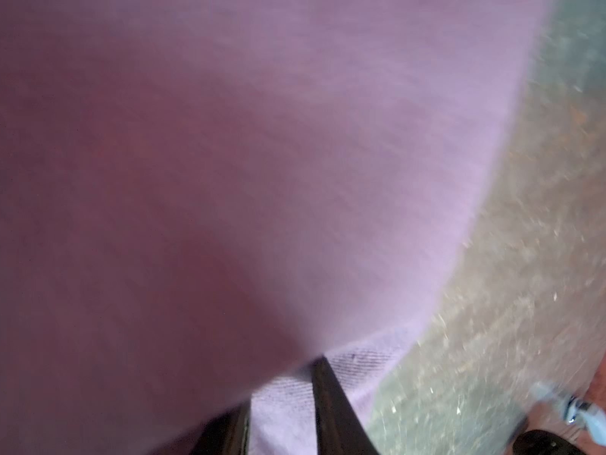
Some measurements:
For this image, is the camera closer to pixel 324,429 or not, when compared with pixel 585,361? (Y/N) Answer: Y
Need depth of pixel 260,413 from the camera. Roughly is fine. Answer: roughly 0.11m
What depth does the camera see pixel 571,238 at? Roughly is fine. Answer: roughly 0.24m
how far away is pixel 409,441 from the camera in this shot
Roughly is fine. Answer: roughly 0.21m
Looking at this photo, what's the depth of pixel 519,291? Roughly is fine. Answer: roughly 0.22m
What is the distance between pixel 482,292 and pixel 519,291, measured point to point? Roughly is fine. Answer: roughly 0.06m
